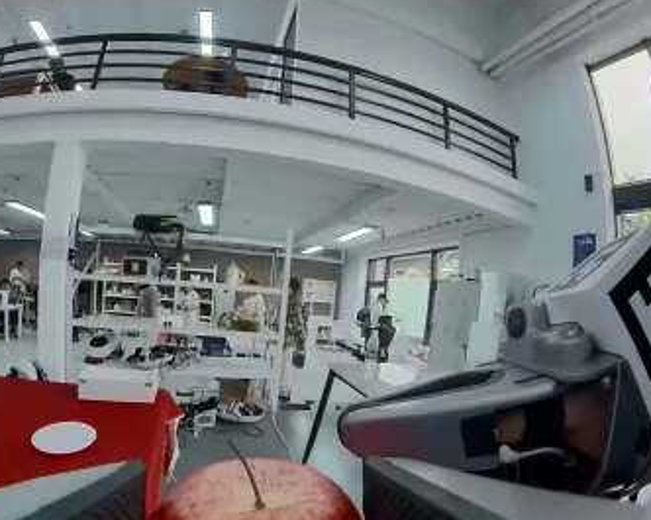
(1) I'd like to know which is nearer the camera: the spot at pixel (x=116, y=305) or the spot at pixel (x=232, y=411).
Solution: spot at pixel (x=232, y=411)
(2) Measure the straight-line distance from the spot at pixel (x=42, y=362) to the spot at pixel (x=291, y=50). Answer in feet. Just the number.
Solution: 12.9
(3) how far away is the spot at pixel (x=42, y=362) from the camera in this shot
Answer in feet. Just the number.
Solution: 5.6
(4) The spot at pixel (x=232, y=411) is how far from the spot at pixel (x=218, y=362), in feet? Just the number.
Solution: 2.5
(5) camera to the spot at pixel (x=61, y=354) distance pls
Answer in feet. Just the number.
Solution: 5.9
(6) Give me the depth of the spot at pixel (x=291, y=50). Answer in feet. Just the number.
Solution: 9.7
